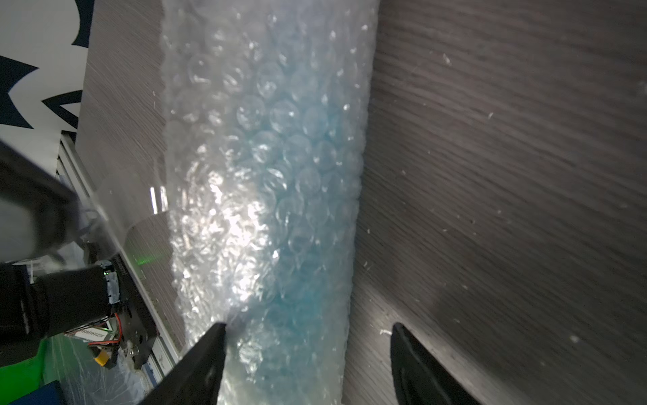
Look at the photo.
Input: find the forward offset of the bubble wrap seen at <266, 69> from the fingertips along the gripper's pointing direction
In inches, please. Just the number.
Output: 0.7
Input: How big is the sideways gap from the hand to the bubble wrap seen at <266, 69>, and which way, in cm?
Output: 1.5 left
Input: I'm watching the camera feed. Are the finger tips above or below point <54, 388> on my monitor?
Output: above
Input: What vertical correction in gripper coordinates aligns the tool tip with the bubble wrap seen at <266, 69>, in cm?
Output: 9.1 up
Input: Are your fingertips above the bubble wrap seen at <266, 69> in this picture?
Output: no
